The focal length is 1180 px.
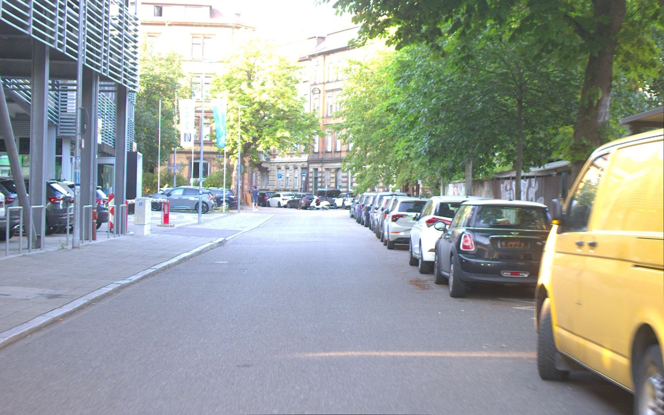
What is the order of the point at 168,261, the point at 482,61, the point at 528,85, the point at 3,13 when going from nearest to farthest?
1. the point at 3,13
2. the point at 168,261
3. the point at 482,61
4. the point at 528,85

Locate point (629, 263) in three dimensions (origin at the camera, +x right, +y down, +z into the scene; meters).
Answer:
(1.87, 0.37, 7.40)

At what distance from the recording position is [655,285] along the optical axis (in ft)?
21.9

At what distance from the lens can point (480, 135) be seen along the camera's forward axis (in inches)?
1224

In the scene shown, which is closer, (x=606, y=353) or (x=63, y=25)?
(x=606, y=353)

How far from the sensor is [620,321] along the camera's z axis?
7.40 meters

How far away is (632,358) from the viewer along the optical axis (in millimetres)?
7174

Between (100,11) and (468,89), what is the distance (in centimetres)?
996

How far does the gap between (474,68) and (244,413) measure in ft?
71.9

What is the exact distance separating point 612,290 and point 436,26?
66.6ft

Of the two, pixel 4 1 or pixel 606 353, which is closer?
pixel 606 353

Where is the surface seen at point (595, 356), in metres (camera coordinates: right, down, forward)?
(1.82, 1.04, 8.13)

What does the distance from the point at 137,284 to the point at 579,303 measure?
35.2 ft

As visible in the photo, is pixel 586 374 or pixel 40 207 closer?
pixel 586 374

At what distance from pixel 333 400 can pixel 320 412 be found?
0.41 meters

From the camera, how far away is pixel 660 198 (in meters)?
7.07

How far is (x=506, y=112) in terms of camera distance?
3302cm

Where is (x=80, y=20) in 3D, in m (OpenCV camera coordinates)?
(-5.85, -4.26, 27.84)

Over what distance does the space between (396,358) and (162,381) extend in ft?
7.89

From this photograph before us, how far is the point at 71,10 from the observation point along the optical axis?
85.0 ft

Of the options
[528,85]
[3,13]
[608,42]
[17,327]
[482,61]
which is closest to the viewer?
[17,327]

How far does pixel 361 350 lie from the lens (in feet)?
36.2

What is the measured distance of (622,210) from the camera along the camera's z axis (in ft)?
25.9
